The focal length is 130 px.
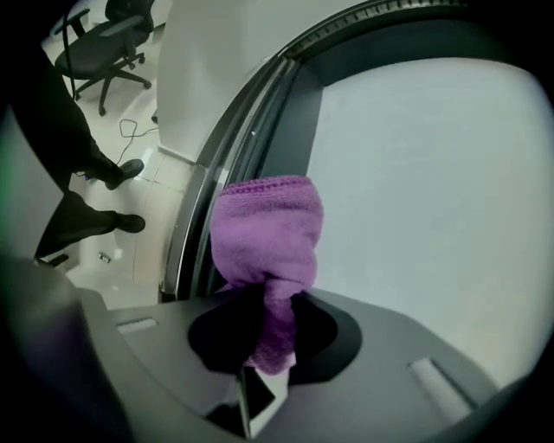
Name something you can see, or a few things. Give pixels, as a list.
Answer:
- purple cloth (269, 229)

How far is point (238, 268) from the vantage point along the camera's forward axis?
0.10 m

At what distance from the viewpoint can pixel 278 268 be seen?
8.9 centimetres

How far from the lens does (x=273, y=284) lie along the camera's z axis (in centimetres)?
8.8
